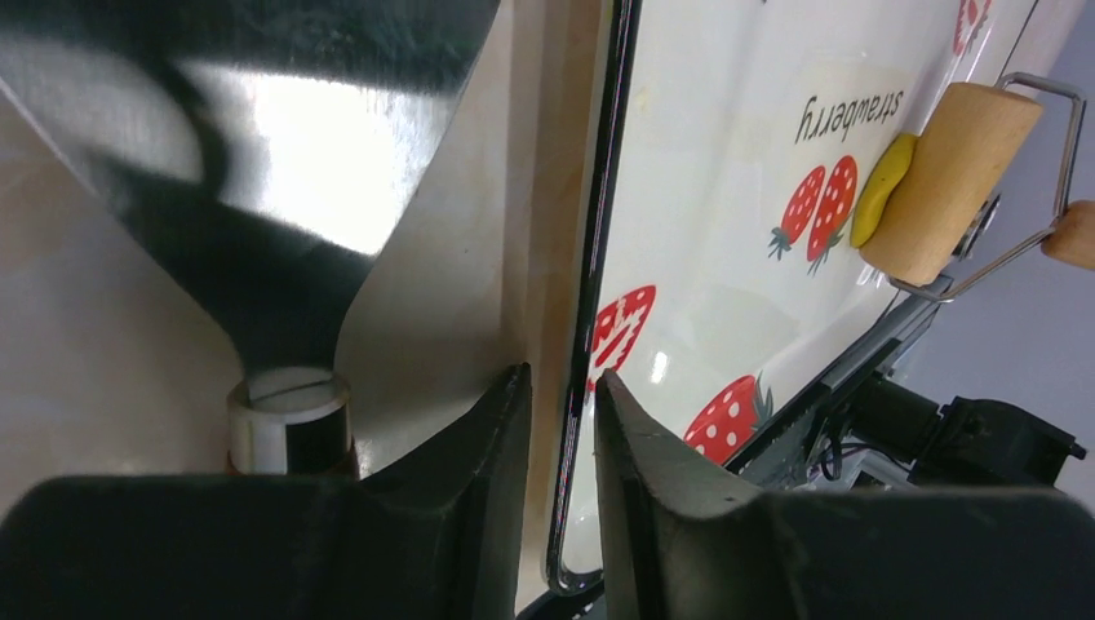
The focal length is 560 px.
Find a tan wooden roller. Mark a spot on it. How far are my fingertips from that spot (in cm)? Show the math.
Where the fingertips would meet: pixel (556, 382), depth ≈ 14.9 cm
Tan wooden roller: pixel (983, 122), depth ≈ 25.4 cm
Ahead = object depth - fingertip depth = 25.4 - 14.9 = 10.5 cm
Right of the fingertips ≈ 19.6 cm
Down from the fingertips ≈ -10.6 cm
Distance = √(ahead² + right² + down²) = √(10.5² + 19.6² + (-10.6)²) = 24.6 cm
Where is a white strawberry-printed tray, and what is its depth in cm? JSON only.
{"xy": [781, 84], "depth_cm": 17.8}
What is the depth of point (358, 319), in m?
0.11
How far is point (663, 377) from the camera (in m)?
0.21
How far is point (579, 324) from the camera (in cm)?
14.5
